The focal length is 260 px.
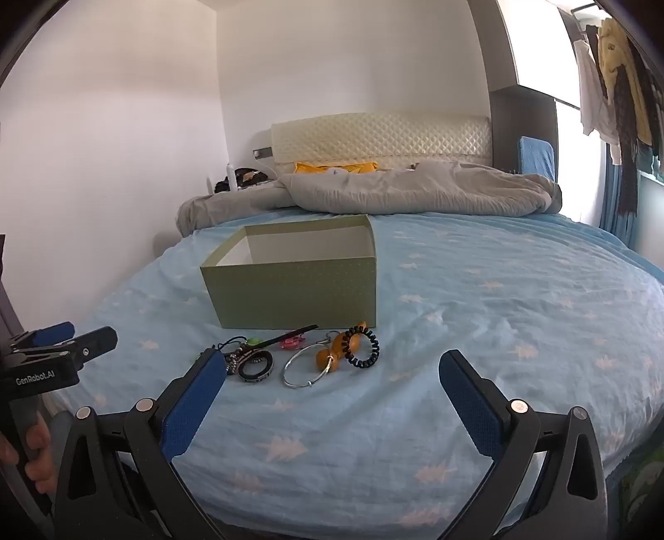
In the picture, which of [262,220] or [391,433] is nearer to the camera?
[391,433]

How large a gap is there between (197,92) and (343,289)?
2065 mm

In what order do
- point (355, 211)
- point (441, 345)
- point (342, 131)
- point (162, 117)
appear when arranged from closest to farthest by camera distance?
point (441, 345) < point (355, 211) < point (162, 117) < point (342, 131)

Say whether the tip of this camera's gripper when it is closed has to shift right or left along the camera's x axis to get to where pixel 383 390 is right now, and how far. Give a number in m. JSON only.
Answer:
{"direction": "right", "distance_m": 0.055}

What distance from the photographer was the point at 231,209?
0.91 m

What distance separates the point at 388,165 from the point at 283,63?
1242 millimetres

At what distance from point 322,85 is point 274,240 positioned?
180.3cm

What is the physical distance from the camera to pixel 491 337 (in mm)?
278

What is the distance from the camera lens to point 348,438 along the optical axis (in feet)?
0.64

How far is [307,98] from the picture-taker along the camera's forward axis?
1649mm

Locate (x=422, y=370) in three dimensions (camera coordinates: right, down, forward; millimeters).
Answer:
(103, 103, 256)

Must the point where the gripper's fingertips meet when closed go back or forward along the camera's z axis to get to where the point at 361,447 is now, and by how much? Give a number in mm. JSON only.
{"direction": "forward", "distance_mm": 56}

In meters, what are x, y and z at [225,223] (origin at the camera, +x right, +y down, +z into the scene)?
(-0.404, -0.210, 0.924)

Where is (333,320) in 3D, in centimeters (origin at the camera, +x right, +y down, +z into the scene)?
(0.6, 5.9, 34.0)

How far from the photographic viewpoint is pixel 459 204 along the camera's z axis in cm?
72.5

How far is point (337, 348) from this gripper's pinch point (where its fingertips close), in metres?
0.17

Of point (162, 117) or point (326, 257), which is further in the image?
point (162, 117)

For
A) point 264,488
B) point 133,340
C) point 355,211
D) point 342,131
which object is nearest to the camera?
point 264,488

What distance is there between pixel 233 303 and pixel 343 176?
0.89 metres

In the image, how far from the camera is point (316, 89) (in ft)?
5.26

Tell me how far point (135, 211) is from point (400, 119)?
1824 mm

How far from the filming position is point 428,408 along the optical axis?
0.21 m

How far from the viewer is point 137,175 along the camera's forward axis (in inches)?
40.40

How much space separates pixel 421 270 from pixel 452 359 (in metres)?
0.40

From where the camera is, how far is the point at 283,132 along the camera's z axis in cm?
174.5

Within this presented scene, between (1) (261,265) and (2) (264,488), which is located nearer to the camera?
(2) (264,488)

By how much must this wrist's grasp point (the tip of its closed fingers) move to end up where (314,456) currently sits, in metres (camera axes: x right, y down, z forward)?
(-0.014, 0.120, 0.054)
